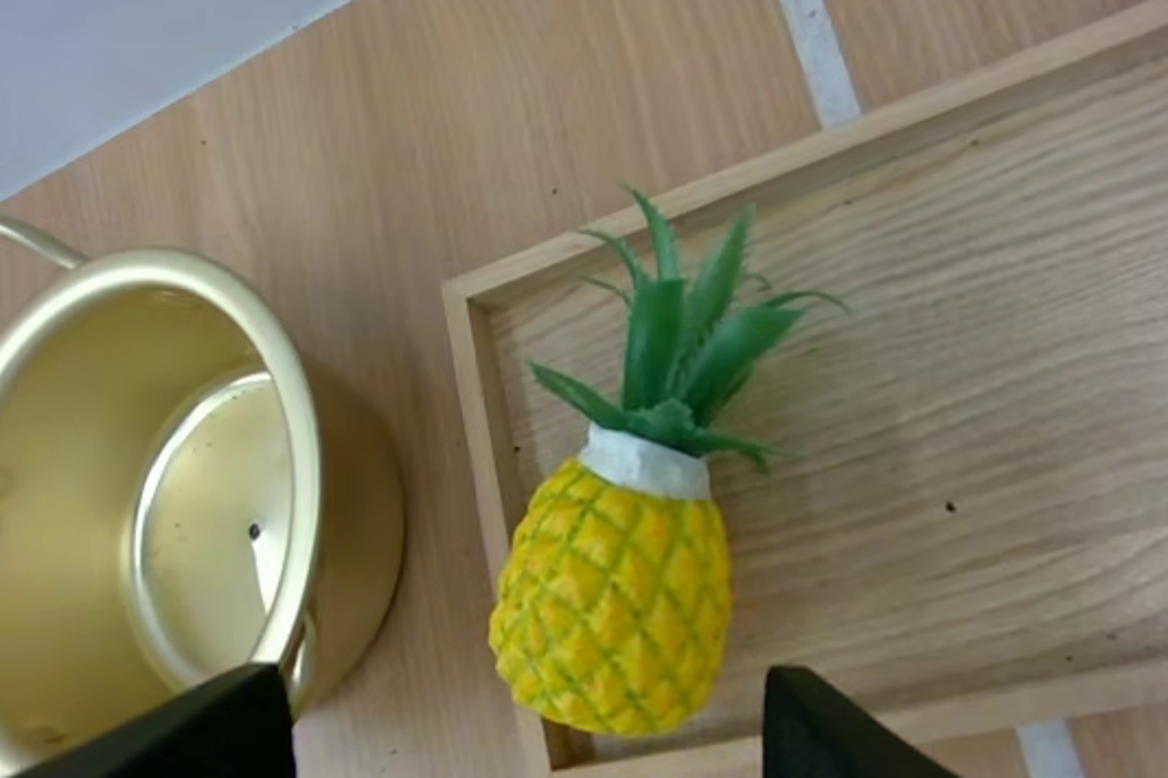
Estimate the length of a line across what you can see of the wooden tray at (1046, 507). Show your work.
Physical size ≈ 16.0 cm
Opposite edges: (882, 110), (981, 731)
Apparent size = √((981 - 882)² + (731 - 110)²) = 629 px
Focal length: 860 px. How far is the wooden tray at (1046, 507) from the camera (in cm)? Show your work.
Depth = focal length × physical size / apparent size = 860 × 16.0 / 629 = 21.9 cm
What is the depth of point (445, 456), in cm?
29.1
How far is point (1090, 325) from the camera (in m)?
0.214
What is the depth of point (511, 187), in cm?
29.7
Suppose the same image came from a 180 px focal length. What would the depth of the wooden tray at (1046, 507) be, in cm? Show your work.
Depth = focal length × physical size / apparent size = 180 × 16.0 / 629 = 4.6 cm
